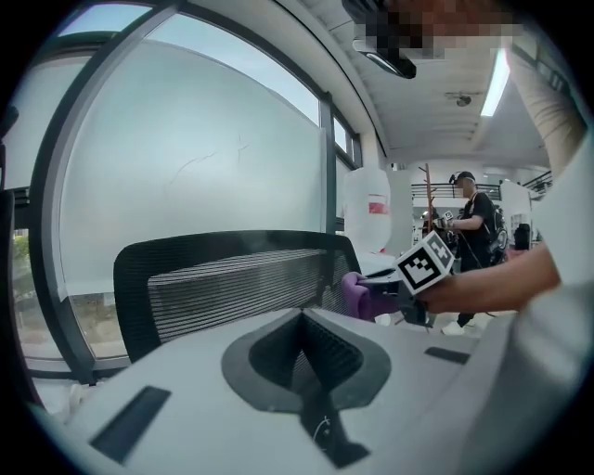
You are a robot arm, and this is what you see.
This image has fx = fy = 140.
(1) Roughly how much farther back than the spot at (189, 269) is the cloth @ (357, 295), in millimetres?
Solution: 141mm
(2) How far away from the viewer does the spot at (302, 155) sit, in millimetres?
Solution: 1041mm
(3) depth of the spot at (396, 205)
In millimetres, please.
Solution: 1669mm
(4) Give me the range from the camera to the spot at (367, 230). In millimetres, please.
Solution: 697mm
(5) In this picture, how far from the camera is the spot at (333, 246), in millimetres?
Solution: 368mm
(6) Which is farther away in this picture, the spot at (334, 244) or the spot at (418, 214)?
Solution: the spot at (418, 214)
